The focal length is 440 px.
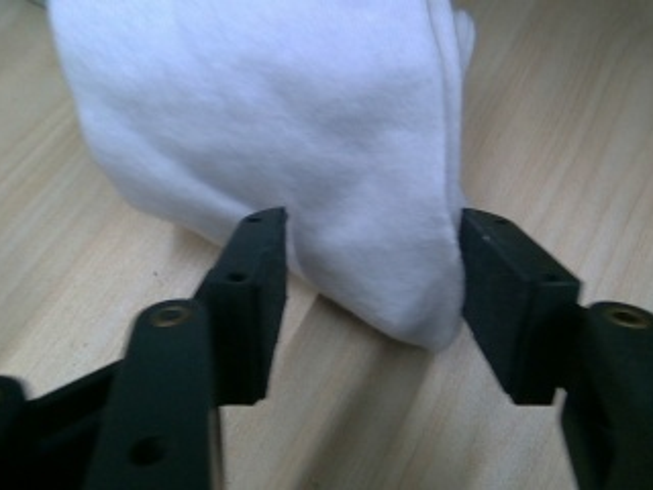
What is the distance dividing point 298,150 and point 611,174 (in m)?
0.107

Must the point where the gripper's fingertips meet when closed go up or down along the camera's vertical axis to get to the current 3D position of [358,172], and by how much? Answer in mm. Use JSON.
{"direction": "up", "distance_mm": 17}

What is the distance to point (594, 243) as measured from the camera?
0.128 meters

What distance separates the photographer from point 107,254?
13.0cm

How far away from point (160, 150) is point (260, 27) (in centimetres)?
3.1

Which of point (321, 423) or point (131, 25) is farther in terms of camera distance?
point (321, 423)

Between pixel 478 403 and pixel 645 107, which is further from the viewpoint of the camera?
pixel 645 107

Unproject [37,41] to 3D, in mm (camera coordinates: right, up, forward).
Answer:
(-102, 72, 159)

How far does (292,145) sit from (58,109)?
104 millimetres

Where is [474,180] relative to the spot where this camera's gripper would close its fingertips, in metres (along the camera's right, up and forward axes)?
(0.032, 0.022, 0.025)

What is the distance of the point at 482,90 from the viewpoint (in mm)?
149

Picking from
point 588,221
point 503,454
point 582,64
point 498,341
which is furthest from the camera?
point 582,64

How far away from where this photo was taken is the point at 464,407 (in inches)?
4.43

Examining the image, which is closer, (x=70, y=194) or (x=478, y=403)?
(x=478, y=403)

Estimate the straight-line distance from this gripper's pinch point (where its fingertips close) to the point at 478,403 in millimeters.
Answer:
46

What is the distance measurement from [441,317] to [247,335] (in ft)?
0.143

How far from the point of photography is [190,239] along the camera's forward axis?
131mm

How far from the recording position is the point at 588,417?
0.210 feet

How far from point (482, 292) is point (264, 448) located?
67 millimetres

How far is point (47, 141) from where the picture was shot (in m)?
0.144

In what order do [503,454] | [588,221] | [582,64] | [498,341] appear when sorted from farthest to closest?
[582,64], [588,221], [503,454], [498,341]

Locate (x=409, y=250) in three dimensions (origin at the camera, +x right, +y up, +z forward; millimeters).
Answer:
(17, -1, 89)

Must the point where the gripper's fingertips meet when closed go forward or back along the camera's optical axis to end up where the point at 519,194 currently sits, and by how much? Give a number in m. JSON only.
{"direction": "forward", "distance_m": 0.023}

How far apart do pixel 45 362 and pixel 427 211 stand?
10.6cm

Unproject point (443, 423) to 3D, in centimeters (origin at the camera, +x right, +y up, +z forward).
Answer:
(3.0, -4.5, 11.1)

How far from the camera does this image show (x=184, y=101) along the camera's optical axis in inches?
3.40

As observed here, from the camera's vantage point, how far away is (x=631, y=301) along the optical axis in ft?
0.400
